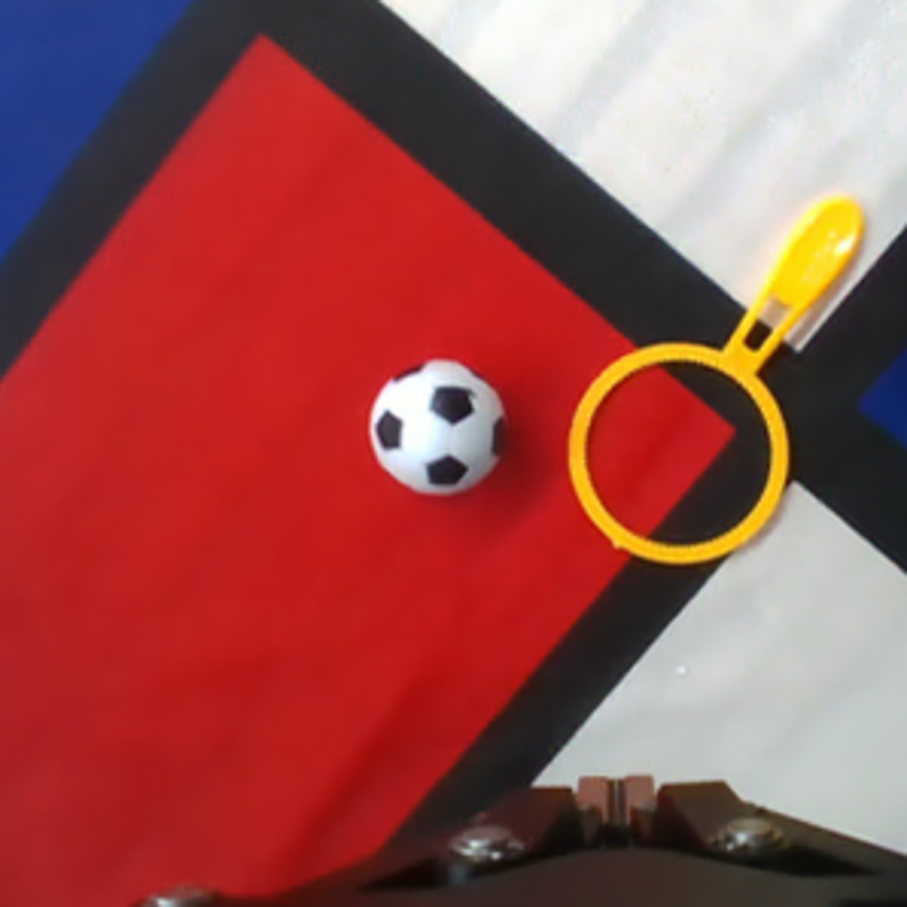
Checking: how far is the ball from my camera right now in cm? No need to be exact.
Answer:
35
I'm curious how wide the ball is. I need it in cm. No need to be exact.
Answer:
3
